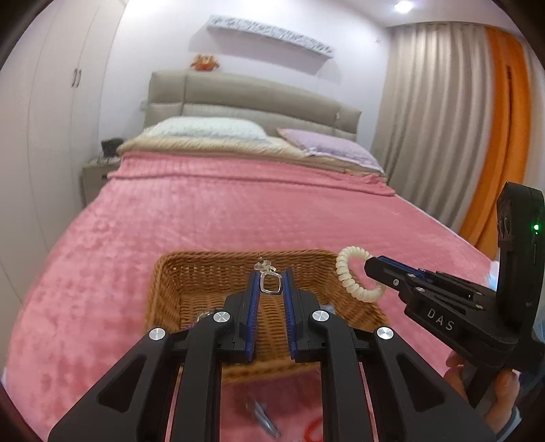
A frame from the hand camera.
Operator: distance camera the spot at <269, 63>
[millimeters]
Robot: ~1432 millimeters
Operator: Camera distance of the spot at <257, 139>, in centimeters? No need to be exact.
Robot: ~107 centimeters
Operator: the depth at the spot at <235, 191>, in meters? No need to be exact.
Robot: ~0.71 meters
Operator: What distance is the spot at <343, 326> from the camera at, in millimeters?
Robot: ~71 millimeters
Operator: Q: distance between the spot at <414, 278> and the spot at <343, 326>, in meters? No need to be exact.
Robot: ~0.10 meters
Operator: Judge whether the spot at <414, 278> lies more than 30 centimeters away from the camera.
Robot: no
